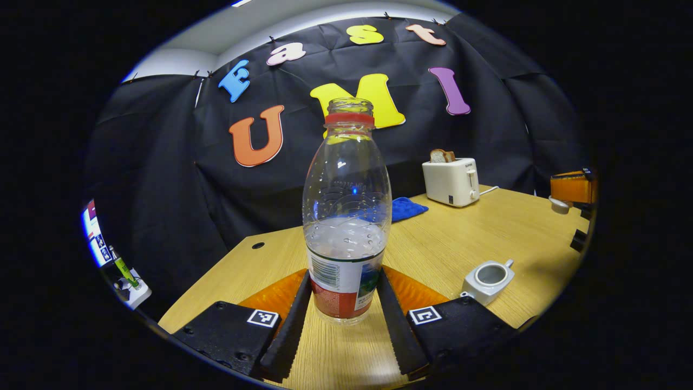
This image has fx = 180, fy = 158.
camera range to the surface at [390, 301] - 8.5 centimeters
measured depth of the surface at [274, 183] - 65.0 centimeters
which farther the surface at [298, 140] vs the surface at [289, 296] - The surface at [298, 140]
